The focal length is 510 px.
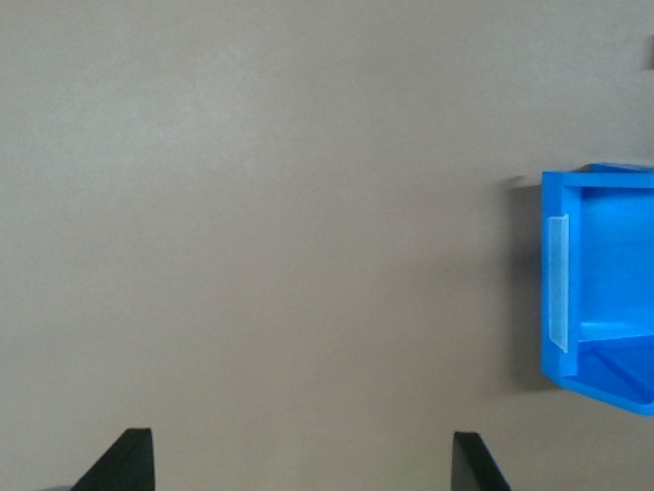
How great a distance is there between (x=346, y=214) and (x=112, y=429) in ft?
1.399

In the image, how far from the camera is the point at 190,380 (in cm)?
65.0

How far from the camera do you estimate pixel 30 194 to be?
61.3 centimetres

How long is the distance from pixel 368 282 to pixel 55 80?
0.427 metres

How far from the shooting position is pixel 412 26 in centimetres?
55.9

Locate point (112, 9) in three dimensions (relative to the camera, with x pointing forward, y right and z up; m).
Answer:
(0.568, -0.234, 0.256)

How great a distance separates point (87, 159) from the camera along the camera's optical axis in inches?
23.68

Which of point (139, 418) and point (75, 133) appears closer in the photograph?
point (75, 133)

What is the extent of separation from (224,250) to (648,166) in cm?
50.1

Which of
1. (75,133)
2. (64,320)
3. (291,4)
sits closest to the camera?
(291,4)

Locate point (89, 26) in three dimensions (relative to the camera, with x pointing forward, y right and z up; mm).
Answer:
(572, -261, 240)

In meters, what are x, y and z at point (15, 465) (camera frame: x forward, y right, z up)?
(0.687, -0.431, -0.303)

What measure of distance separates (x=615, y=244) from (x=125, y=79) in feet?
1.969

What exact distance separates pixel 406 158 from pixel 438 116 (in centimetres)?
5.7

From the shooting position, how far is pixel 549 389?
633 mm

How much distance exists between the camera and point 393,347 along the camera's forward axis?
631 millimetres

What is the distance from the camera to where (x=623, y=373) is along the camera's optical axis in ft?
1.820

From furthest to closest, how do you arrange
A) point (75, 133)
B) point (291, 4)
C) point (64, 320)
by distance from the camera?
point (64, 320)
point (75, 133)
point (291, 4)

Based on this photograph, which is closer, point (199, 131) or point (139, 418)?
point (199, 131)

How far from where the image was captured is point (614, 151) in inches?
22.61

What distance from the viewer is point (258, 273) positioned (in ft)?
2.032

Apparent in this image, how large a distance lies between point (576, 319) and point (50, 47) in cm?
65.9

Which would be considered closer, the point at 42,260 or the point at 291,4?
the point at 291,4
